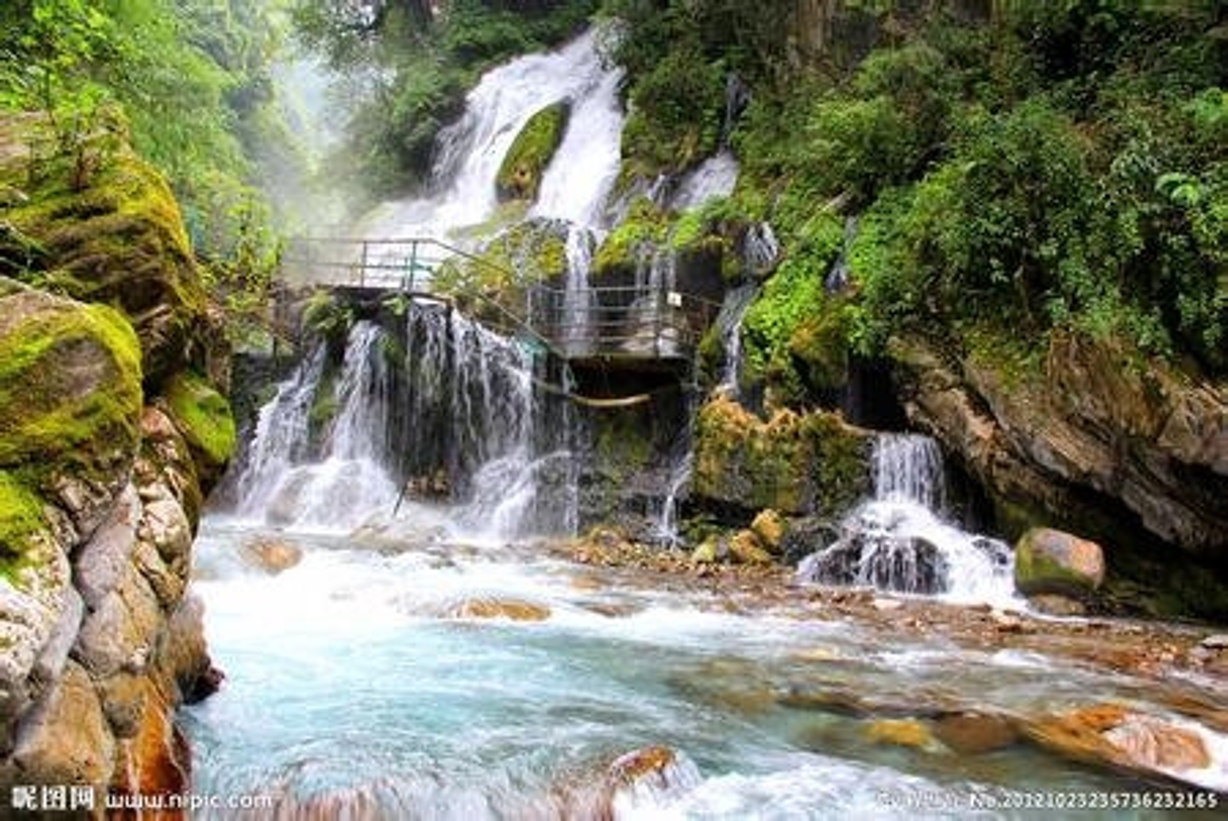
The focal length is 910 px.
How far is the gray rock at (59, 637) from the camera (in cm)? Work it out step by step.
Opposite edges: (80, 593), (39, 684)
True span ≈ 30.5 cm
Span in the image = √((80 − 39)² + (684 − 593)²) = 100 px
Distance = focal length × true span ÷ span in the image = 910 × 30.5 ÷ 100 = 277.6 cm
